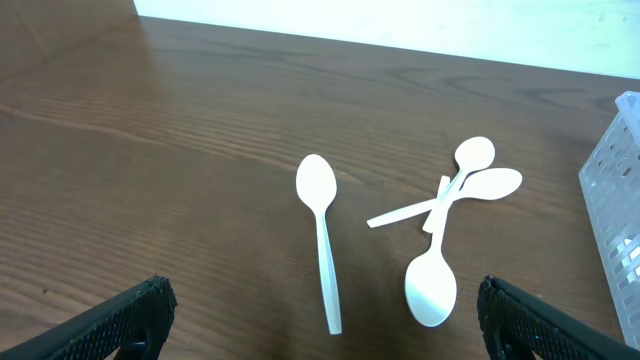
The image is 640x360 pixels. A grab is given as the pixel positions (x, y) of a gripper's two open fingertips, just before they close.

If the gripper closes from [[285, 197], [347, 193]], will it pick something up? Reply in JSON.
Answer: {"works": true}

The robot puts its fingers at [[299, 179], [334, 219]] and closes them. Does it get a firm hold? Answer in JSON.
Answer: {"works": false, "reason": "finger_hits_object"}

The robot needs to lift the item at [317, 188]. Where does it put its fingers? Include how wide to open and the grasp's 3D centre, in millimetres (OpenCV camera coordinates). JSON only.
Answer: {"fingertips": [[285, 173], [344, 206]], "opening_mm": 71, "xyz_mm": [-8, 8, 310]}

